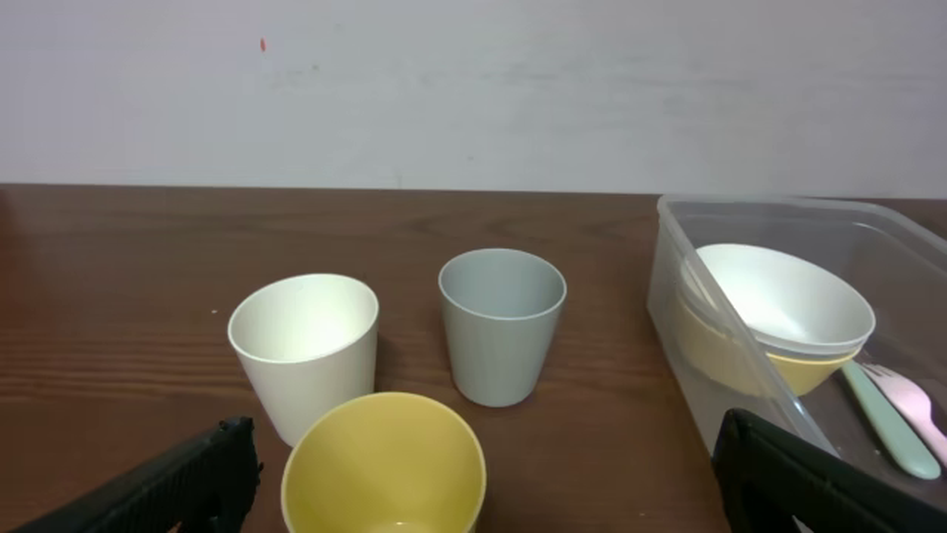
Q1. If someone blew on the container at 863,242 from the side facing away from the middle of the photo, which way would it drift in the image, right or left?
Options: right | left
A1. left

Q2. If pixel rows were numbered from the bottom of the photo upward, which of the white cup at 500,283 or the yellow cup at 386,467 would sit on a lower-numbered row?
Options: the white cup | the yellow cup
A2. the yellow cup

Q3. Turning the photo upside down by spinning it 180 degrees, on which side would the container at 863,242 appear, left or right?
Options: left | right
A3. left

